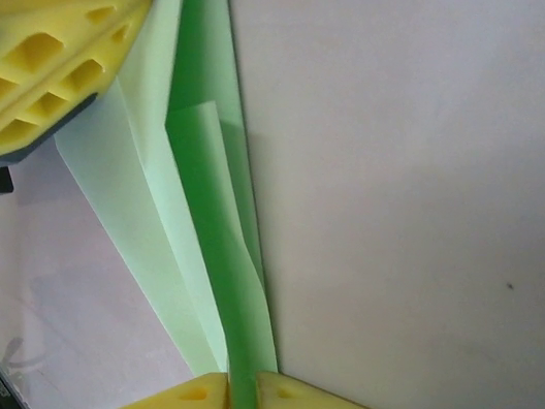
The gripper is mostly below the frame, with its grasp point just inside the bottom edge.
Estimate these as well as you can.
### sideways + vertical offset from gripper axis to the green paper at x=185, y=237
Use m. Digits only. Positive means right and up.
-0.014, 0.030

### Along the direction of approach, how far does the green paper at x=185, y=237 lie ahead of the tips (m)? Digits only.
0.021

